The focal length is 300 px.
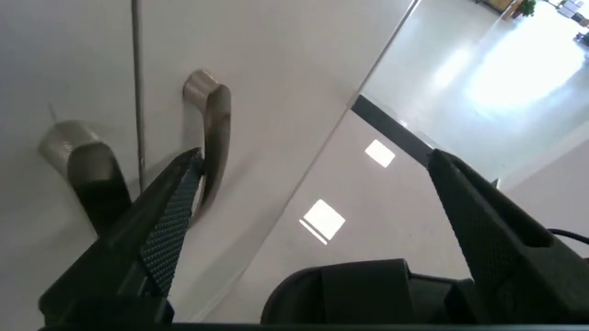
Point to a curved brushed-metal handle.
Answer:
[212, 119]

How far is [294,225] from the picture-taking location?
829 mm
